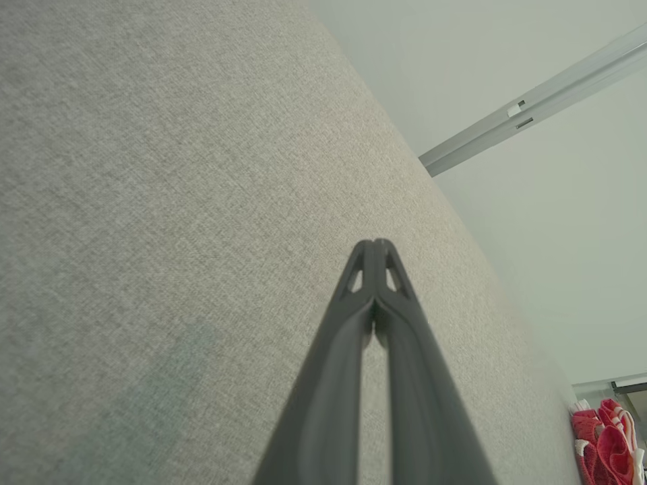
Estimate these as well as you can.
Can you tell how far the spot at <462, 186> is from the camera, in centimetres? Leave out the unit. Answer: 75.6
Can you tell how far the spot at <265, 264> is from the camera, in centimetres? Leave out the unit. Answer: 17.7
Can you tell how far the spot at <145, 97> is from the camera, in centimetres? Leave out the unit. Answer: 16.4
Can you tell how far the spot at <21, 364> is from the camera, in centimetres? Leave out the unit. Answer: 11.0
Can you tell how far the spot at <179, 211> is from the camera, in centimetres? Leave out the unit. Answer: 15.6
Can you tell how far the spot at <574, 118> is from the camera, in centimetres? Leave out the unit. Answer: 57.2
